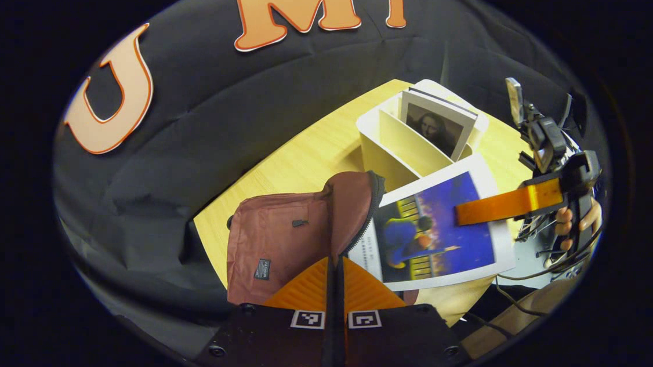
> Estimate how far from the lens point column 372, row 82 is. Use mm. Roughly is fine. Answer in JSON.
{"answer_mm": 656}
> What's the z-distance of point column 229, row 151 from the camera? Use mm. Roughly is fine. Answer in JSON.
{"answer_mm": 441}
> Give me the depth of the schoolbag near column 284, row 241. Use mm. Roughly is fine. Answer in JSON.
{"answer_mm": 347}
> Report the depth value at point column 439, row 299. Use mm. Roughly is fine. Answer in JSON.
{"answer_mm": 271}
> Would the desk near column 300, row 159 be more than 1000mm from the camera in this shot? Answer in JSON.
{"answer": false}
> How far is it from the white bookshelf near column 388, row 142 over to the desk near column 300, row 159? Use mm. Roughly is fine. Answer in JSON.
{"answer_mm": 266}
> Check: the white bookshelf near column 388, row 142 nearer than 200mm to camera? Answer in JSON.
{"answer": false}
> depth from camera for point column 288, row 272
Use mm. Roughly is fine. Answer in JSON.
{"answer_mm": 306}
